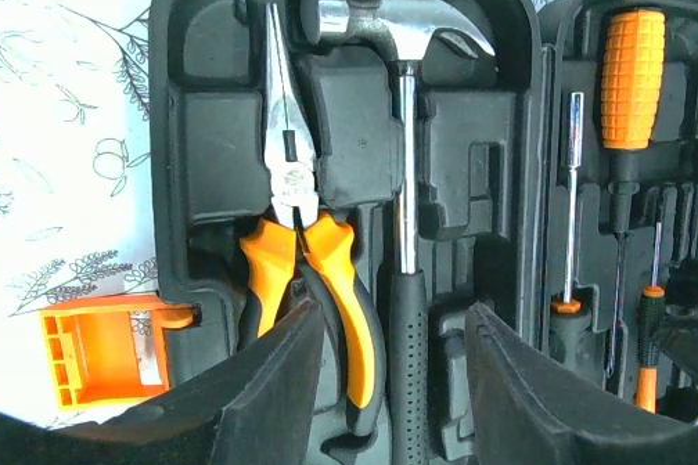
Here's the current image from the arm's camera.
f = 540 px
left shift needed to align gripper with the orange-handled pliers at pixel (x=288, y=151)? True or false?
true
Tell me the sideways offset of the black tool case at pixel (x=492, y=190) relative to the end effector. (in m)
0.04 right
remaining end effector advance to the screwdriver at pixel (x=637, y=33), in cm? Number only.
14
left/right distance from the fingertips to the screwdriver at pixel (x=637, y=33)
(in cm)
11 right
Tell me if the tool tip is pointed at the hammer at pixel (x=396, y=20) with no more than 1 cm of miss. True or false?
false
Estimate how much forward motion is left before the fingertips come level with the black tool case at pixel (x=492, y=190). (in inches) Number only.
3
